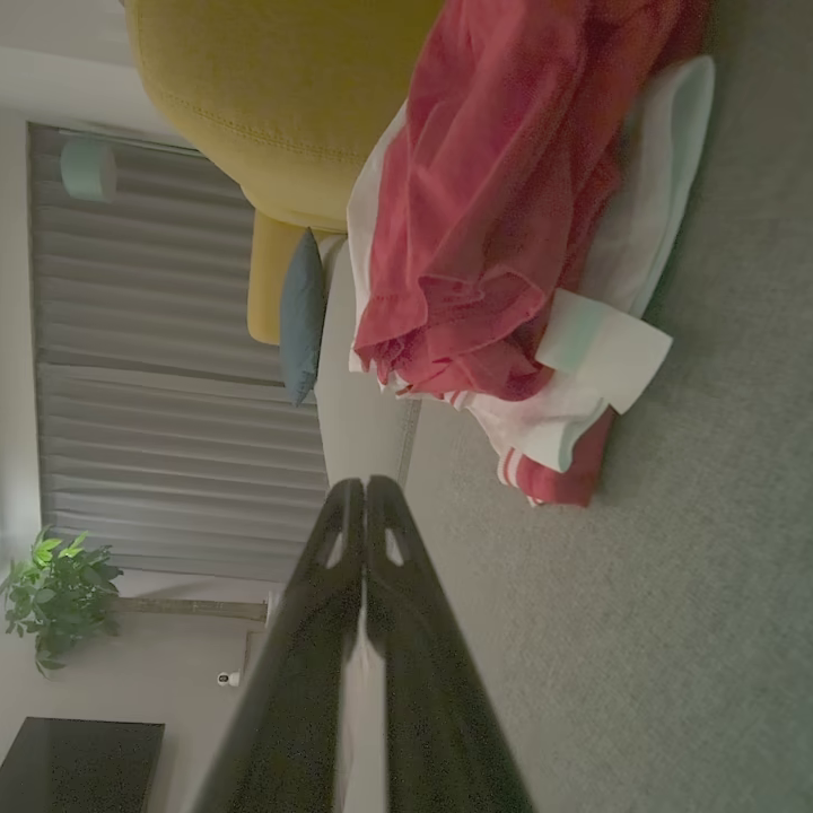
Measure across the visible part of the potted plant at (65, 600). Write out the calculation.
Physical size ≈ 69.4 cm
Edge pixels: (32, 548), (89, 637)
Apparent size = √((89 − 32)² + (637 − 548)²) = 106 px
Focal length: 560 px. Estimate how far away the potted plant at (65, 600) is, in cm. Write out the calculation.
Distance from the camera = focal length × physical size / apparent size = 560 × 69.4 / 106 = 366.6 cm
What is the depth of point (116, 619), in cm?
374.4
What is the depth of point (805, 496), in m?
0.13
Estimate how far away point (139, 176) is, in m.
3.44
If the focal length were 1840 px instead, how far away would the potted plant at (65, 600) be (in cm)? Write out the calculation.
Distance from the camera = focal length × physical size / apparent size = 1840 × 69.4 / 106 = 1204.7 cm
